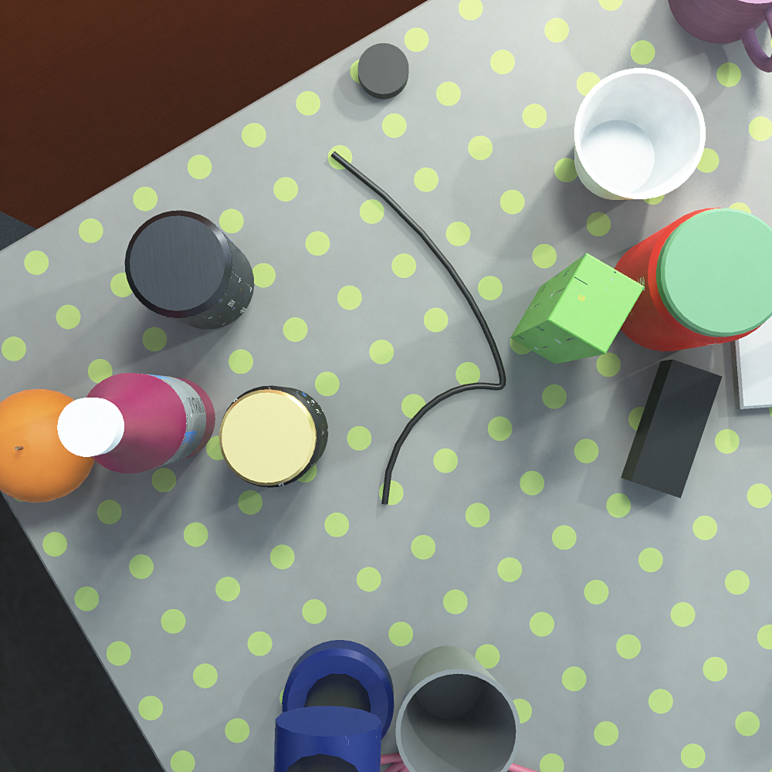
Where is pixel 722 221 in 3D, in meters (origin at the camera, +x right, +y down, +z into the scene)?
(0.198, -0.097, 0.651)

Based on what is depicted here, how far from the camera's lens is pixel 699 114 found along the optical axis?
0.72 meters

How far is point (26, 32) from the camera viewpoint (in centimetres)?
94.6

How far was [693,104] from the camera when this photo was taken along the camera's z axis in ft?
2.37

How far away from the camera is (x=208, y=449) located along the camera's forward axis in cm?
79.4

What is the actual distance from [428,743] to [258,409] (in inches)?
9.94

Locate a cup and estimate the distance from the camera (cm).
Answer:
(638, 135), 79.3 cm

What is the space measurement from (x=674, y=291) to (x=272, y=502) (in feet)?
1.05

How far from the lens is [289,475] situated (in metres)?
0.68

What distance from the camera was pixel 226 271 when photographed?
2.215 feet

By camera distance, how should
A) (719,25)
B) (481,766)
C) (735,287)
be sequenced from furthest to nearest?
(719,25) → (481,766) → (735,287)

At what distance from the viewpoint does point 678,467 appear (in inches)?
29.97

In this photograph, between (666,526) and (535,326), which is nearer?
(535,326)

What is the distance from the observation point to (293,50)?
4.462 feet

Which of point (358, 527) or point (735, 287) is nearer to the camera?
point (735, 287)

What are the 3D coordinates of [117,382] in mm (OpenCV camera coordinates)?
(-155, -2, 641)

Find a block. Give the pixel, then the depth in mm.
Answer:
(671, 427), 762 mm

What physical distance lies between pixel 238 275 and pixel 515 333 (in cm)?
20.1

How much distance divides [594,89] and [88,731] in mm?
765
